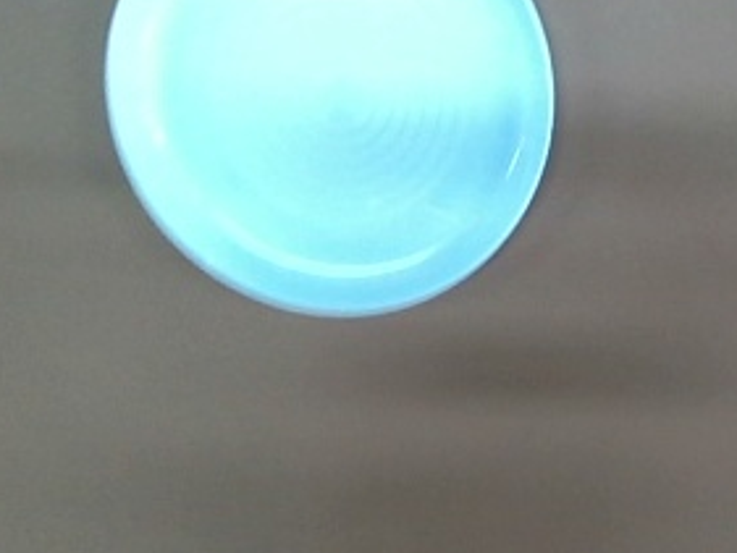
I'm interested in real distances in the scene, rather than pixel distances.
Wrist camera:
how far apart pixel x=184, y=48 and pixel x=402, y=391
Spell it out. eighteen centimetres
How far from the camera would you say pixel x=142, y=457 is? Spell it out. fifty-two centimetres
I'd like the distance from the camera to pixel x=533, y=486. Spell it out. forty-nine centimetres
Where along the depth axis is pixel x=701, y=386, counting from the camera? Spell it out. forty-seven centimetres
